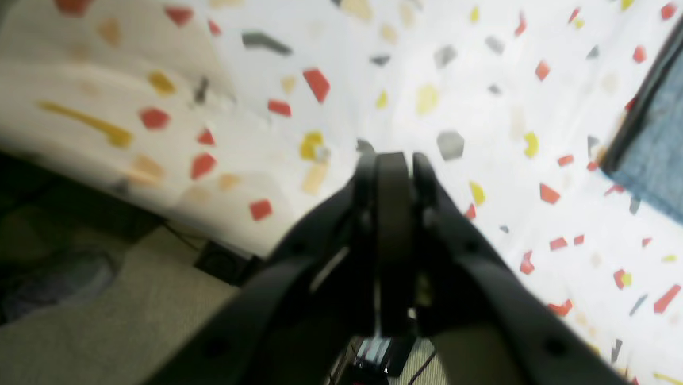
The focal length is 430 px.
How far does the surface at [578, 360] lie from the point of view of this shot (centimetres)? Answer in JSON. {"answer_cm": 5.8}
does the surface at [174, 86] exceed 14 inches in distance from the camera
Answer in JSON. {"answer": false}
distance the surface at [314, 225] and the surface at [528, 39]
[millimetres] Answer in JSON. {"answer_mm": 157}
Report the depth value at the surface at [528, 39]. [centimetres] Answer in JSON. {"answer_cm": 19.4}
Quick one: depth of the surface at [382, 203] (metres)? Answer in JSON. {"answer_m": 0.098}
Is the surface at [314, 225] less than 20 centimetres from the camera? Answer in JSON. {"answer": true}
